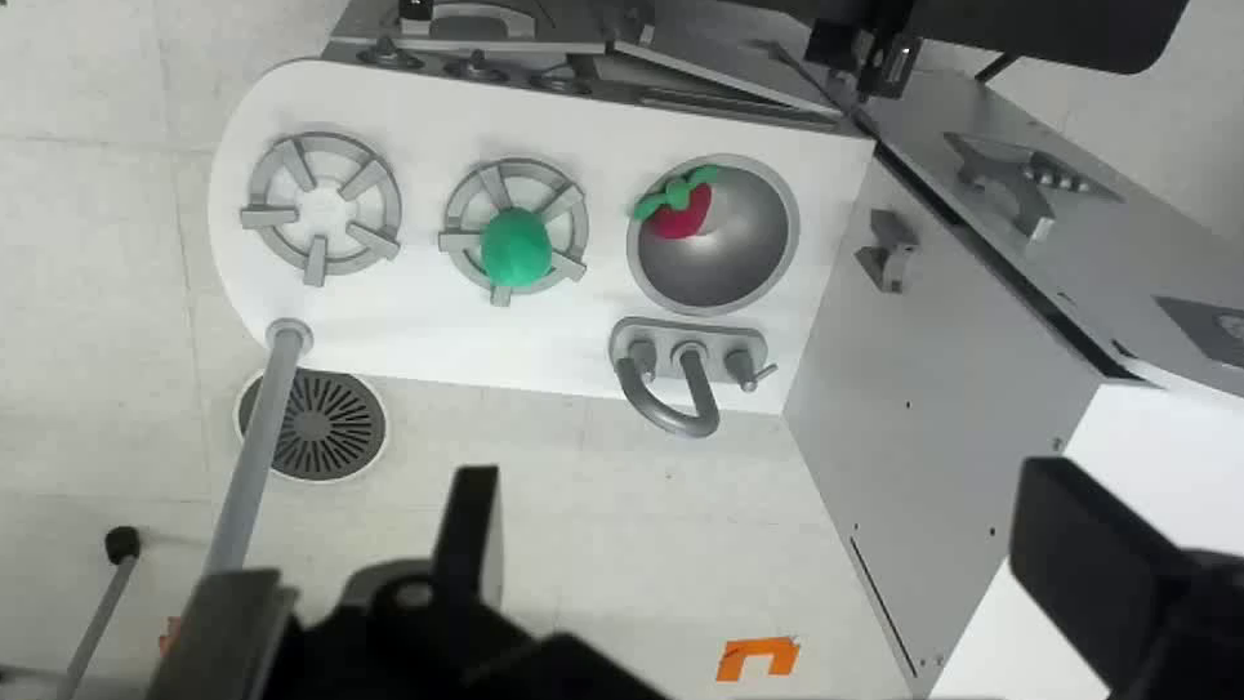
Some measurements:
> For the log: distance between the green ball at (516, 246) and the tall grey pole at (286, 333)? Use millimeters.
265
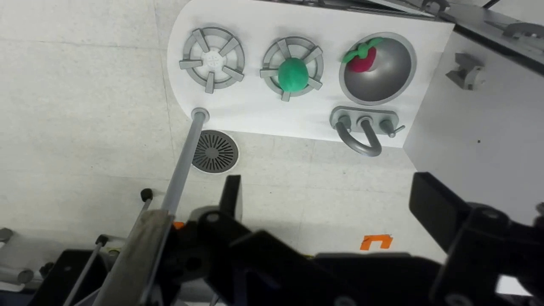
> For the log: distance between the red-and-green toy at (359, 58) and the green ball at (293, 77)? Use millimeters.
157
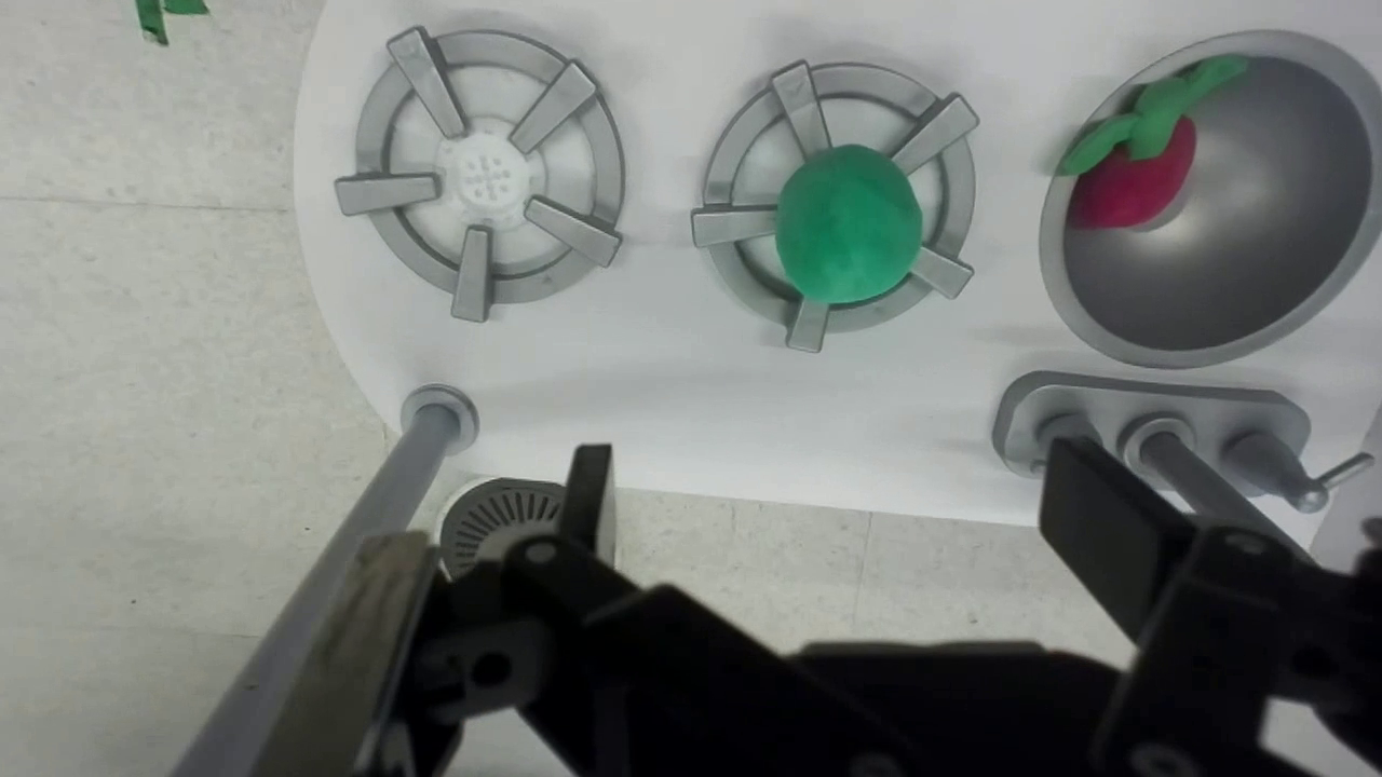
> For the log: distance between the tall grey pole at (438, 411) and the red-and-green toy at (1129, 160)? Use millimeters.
395
